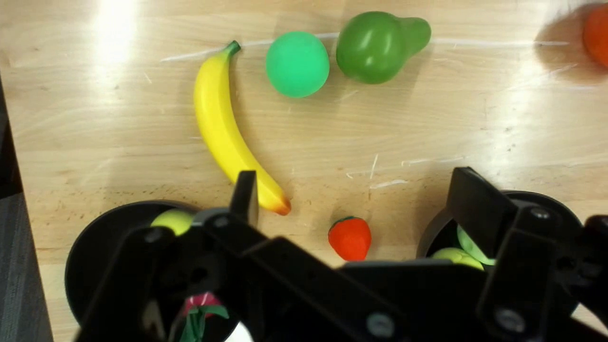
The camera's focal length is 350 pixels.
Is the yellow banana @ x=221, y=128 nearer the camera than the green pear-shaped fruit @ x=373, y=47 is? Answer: No.
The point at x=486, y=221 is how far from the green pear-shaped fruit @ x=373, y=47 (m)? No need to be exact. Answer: 0.21
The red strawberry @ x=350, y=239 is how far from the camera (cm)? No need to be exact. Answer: 36
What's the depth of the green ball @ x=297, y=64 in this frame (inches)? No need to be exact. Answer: 12
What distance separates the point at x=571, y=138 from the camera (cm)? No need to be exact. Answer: 38
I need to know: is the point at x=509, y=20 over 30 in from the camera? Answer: No.
